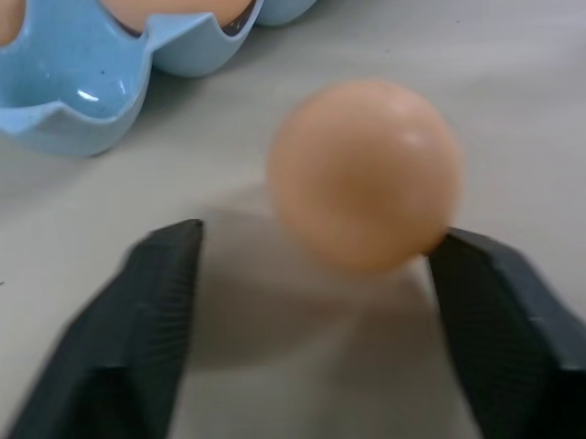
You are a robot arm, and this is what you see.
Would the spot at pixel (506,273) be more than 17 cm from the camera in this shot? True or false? false
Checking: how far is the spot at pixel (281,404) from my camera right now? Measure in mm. ~85 mm
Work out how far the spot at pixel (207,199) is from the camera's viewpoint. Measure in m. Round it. ~0.12 m
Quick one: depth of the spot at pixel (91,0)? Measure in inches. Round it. ~5 in
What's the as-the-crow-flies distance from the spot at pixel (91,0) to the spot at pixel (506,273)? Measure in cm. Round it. ~13 cm
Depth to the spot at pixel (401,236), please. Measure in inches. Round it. ~3 in
